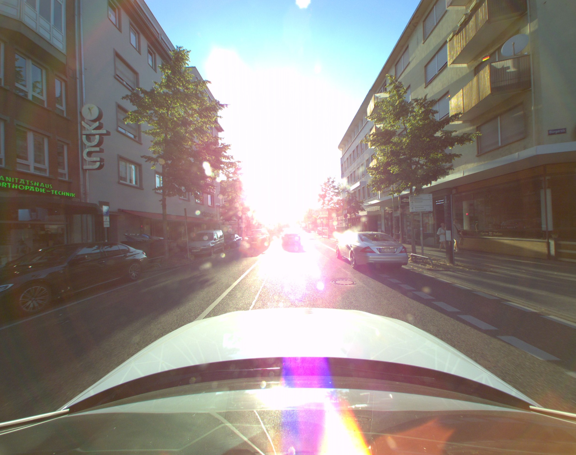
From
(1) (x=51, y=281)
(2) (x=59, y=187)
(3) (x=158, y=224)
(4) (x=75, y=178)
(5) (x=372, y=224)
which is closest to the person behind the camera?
(1) (x=51, y=281)

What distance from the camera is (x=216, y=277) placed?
280 inches

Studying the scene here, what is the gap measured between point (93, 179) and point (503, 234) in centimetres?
2006

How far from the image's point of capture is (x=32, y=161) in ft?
27.9

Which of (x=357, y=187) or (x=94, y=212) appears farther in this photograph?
(x=357, y=187)

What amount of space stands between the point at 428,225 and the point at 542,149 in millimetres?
9108

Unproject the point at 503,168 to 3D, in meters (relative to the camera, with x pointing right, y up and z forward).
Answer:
(8.67, 2.33, 8.86)

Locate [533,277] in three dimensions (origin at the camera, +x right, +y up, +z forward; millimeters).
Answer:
(6979, -1472, 6228)

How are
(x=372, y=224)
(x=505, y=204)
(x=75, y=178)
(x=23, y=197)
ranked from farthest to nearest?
(x=372, y=224) > (x=505, y=204) > (x=75, y=178) > (x=23, y=197)

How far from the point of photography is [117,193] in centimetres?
1251

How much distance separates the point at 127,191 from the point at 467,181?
1958 cm

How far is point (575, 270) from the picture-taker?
6644mm

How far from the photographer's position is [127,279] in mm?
7258

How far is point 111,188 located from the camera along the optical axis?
12193 mm

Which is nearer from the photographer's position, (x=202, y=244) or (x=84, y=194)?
(x=84, y=194)

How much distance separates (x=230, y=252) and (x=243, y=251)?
1095mm

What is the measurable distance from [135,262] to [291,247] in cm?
1170

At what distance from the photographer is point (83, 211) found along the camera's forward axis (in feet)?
31.8

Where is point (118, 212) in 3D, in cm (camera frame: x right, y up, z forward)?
(-985, 74, 1222)

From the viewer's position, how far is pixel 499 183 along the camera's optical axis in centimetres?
1004

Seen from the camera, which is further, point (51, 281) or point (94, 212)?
point (94, 212)

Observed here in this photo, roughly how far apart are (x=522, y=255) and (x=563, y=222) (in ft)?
19.7

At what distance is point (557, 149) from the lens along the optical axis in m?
6.84
